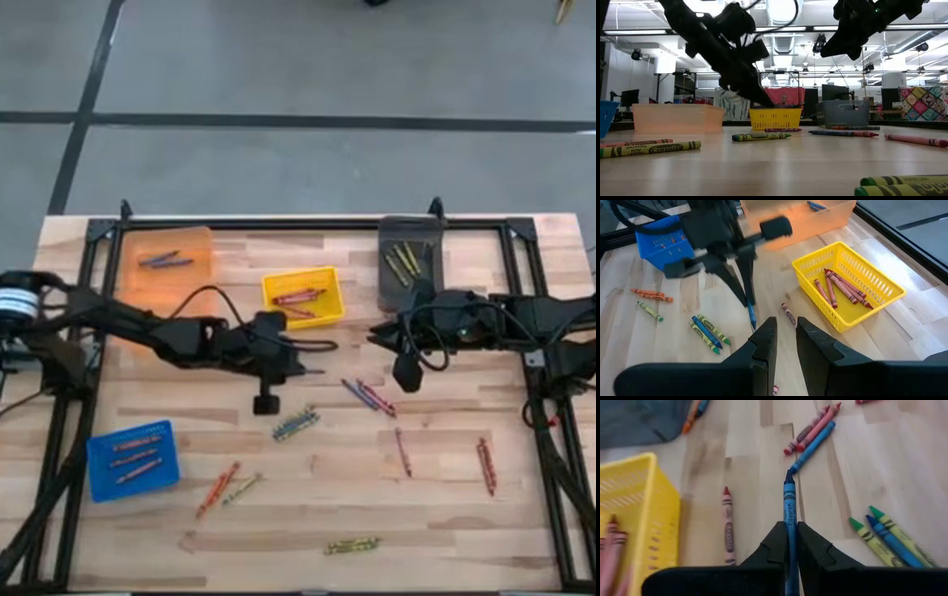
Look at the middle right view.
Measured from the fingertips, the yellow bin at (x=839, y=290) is 25.8 cm away.
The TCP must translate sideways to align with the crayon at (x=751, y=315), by 4.4 cm to the left.
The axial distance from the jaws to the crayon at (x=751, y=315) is 14.8 cm.
